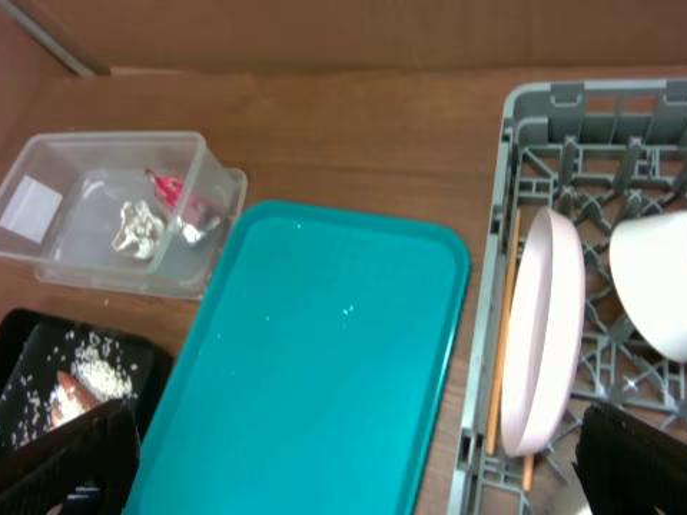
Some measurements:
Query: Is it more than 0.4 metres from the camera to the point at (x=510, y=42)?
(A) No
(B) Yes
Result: B
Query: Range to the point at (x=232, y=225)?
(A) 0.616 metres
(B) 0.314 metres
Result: A
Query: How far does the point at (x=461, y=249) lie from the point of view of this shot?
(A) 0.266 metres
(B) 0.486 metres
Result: B
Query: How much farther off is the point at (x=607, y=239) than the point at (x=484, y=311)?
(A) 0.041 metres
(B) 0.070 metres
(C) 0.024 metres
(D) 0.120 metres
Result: B
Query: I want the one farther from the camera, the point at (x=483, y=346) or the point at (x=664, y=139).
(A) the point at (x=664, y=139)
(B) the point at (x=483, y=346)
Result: A
